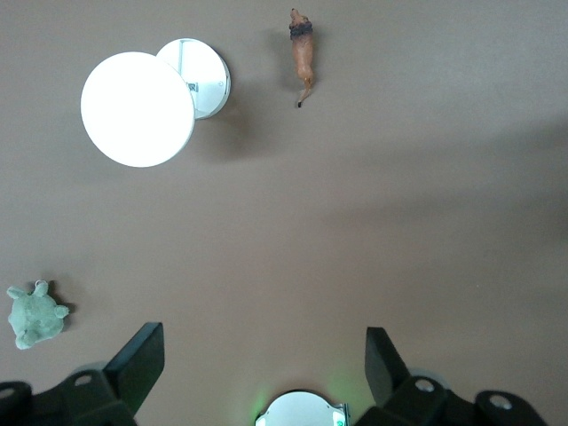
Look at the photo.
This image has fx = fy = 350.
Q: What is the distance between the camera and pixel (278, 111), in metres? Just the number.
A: 0.57
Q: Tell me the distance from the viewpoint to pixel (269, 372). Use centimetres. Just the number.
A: 70
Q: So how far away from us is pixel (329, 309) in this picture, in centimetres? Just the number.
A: 66
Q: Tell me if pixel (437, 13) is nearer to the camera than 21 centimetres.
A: no
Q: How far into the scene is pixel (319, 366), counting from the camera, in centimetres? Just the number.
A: 69
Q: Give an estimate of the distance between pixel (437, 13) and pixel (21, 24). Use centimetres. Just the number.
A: 65
